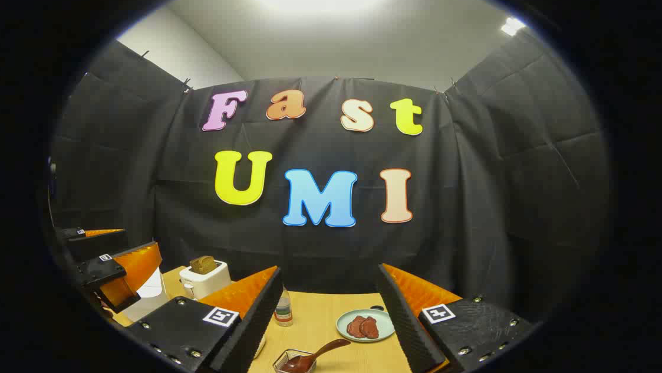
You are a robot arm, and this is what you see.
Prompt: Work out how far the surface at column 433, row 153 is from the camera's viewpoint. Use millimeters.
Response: 966 mm

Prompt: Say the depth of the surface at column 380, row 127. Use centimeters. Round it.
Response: 102 cm

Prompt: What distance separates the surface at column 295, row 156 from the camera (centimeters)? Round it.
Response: 95 cm

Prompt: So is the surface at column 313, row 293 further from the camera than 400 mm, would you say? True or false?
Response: true

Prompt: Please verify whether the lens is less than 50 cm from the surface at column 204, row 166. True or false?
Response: false

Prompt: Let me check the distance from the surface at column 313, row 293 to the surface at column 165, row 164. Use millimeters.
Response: 1095 mm

